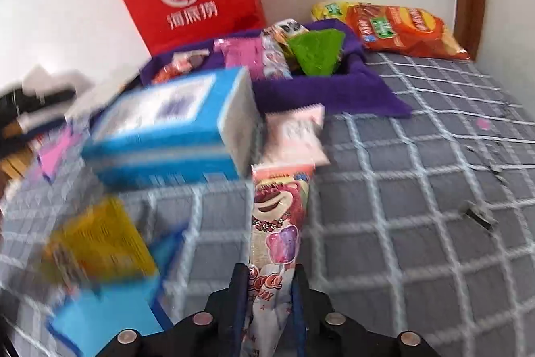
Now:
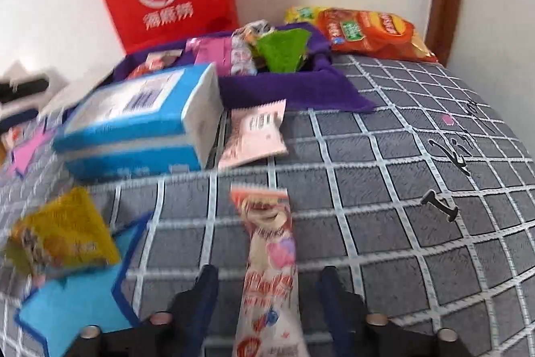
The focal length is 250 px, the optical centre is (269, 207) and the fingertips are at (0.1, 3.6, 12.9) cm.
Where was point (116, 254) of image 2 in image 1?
[152, 265]
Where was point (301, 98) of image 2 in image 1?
[338, 102]
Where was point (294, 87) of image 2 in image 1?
[331, 91]
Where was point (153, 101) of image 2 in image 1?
[187, 111]
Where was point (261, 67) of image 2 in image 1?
[295, 69]
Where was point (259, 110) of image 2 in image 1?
[295, 114]
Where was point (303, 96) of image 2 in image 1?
[340, 100]
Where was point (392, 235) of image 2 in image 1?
[431, 250]
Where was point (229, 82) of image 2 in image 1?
[264, 86]
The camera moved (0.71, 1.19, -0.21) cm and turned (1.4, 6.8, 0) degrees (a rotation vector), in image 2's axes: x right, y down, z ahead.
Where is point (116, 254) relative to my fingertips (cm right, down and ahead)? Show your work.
Match in image 1: (152, 265)
Lens distortion: large, but it mostly cancels out here
With the camera's turn undone = (152, 265) rotated by (-1.4, -6.8, 0) degrees = (113, 276)
Shift in y = 276 - 254 = 22 px
Pixels from centre = 276 - 207 = 69 px
Depth = (focal length · move down - pixels from centre · move ahead) / shift = (250 · 1.19 - 69 · (-0.21)) / 22 = (297.5 - (-14.49)) / 22 = 311.99 / 22 = 14.2 cm
Right of the camera ≈ -10.2 cm
Down from the camera ≈ 3.1 cm
From the fingertips = (right, down, depth) - fingertips = (-10.2, 3.1, 14.2) - (0.1, 3.6, 12.9) = (-10.3, -0.5, 1.3) cm
Between the fingers? no
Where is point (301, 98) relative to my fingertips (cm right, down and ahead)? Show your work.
Match in image 1: (338, 102)
Lens distortion: too large to triangulate
Estimated depth ≈ 21.9 cm
Right of the camera ≈ 3.0 cm
Down from the camera ≈ -10.3 cm
From the fingertips = (right, down, depth) - fingertips = (3.0, -10.3, 21.9) - (0.1, 3.6, 12.9) = (2.9, -13.9, 9.0) cm
Between the fingers? no
